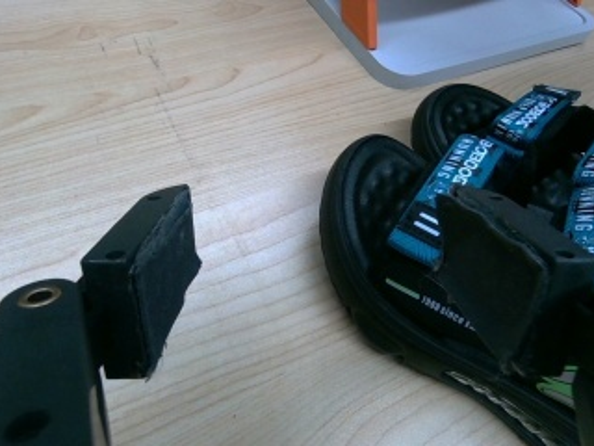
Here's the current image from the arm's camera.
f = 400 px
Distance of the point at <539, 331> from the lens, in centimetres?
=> 7.5 cm
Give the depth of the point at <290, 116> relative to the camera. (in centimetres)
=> 24.8 cm
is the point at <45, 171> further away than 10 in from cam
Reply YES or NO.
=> NO
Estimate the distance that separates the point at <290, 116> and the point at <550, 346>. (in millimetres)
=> 200 mm
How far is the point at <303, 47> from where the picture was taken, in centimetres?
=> 28.7 cm
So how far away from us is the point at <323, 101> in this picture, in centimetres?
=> 26.1 cm
